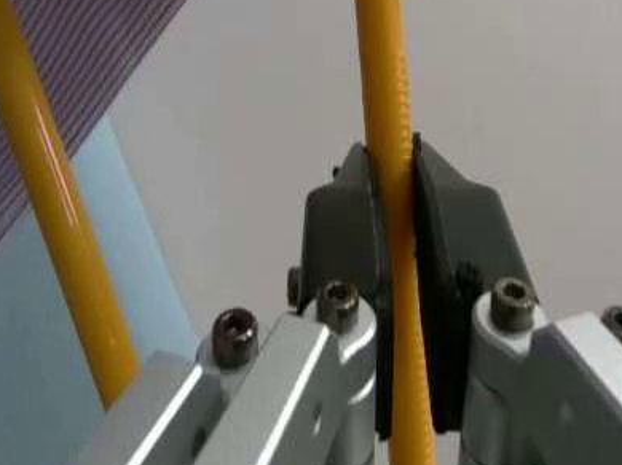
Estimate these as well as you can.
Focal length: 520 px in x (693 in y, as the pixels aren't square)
[request] Guess how far point (10, 462) is from the lens. Answer in inches.
[reply] That's 18.8 in.
[request] Tell me how far into the scene point (21, 132) sits, measured from the camera. Answer in inches.
[reply] 5.2 in or so.
[request] How far does the camera sit from point (126, 223), in inches?
[reply] I'd estimate 20.8 in.
[request] I need to know: is point (64, 360) over 8 in from the camera?
[reply] Yes
[request] Distance of point (165, 214) from the lens, in inches?
[reply] 22.5 in from the camera.
[request] Depth check: which is nearer the camera, point (273, 261) or point (409, 261)?
[reply] Pretty sure it's point (409, 261).
